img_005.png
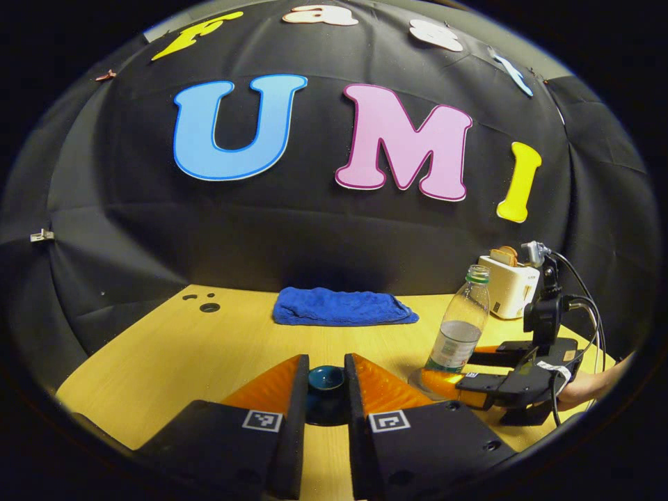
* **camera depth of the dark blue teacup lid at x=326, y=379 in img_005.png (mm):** 113
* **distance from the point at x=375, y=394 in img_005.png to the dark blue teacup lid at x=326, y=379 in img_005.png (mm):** 38
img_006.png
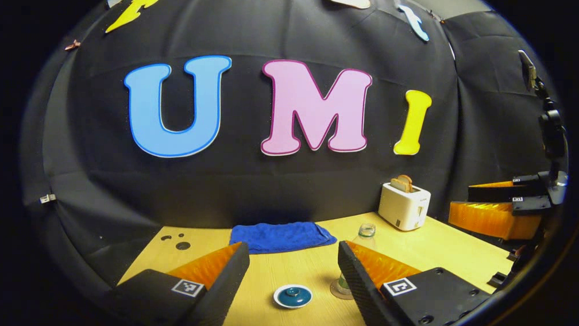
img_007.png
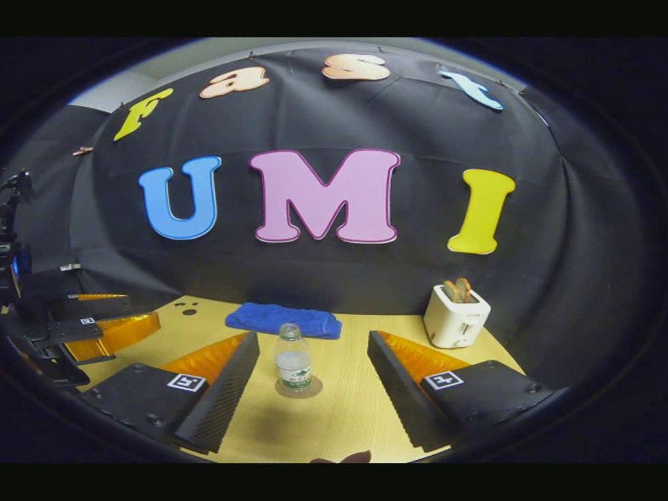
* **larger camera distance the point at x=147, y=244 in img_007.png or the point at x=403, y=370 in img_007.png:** point at x=147, y=244 in img_007.png
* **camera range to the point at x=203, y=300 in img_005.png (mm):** 501
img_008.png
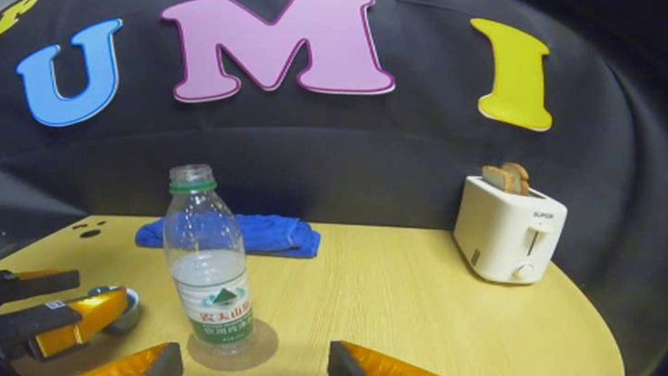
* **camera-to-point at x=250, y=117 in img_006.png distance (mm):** 482
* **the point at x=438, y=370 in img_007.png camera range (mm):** 90
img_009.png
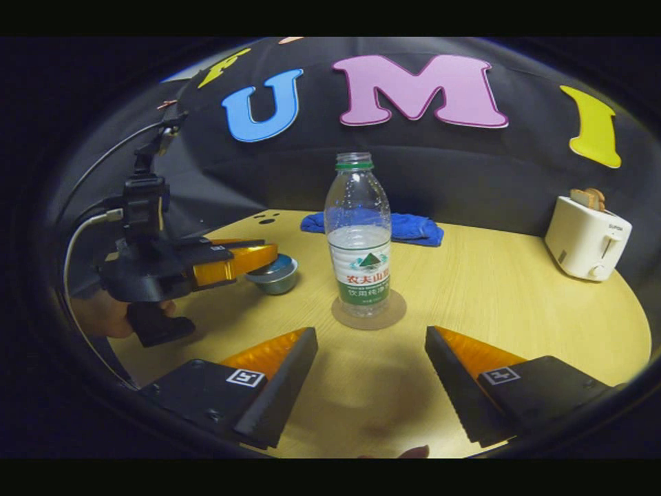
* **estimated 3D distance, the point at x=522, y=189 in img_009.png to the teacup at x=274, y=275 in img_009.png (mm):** 558
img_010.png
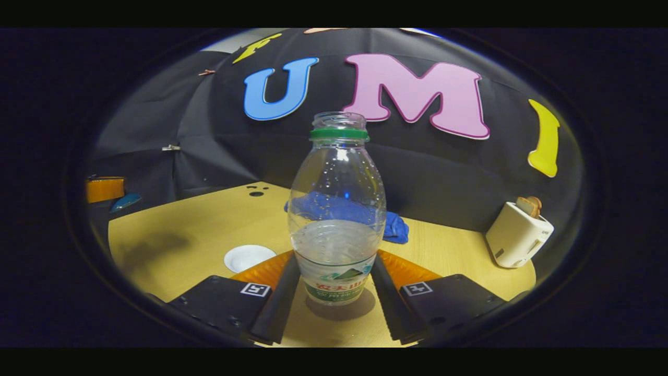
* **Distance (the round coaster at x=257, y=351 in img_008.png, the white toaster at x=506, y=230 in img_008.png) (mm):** 381
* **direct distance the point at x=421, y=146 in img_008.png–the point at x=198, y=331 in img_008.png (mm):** 492
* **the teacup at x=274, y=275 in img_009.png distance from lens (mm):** 294
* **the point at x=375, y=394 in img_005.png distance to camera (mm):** 86
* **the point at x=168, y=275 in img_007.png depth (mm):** 708
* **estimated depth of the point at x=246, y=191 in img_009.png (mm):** 822
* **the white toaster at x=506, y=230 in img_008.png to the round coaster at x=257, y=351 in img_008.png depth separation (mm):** 149
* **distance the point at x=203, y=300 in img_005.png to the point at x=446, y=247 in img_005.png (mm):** 690
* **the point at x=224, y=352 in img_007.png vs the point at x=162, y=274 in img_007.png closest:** point at x=224, y=352 in img_007.png
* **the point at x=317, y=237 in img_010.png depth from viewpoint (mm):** 98
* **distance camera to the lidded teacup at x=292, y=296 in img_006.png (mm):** 291
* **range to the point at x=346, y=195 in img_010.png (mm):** 91
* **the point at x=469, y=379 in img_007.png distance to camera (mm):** 72
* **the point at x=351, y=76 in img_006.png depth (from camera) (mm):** 507
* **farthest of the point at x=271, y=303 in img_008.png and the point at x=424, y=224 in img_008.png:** point at x=424, y=224 in img_008.png
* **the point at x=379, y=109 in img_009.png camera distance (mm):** 434
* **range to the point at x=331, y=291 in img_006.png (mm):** 324
